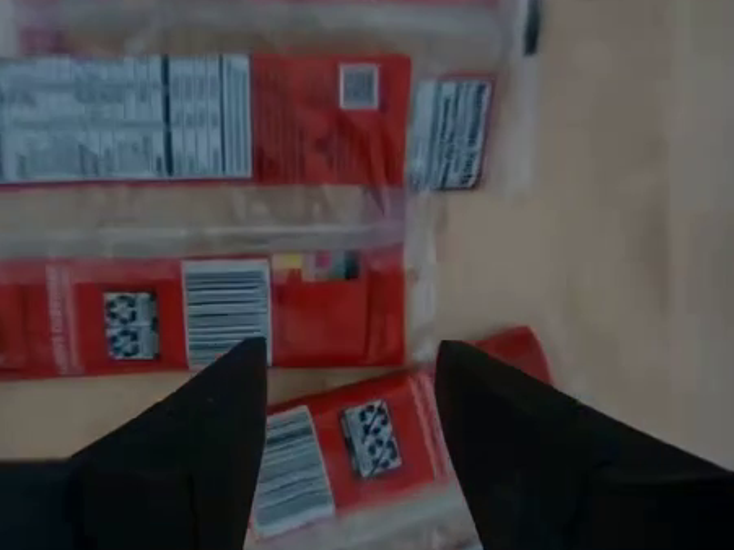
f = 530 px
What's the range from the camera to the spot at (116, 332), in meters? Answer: 0.157 m
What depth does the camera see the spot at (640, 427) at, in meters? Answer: 0.215 m
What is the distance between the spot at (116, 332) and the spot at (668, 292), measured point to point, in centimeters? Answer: 20.7 cm
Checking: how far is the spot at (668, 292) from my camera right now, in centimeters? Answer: 22.1 cm
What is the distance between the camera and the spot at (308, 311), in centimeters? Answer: 16.6 cm
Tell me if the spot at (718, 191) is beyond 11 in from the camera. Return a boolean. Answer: false
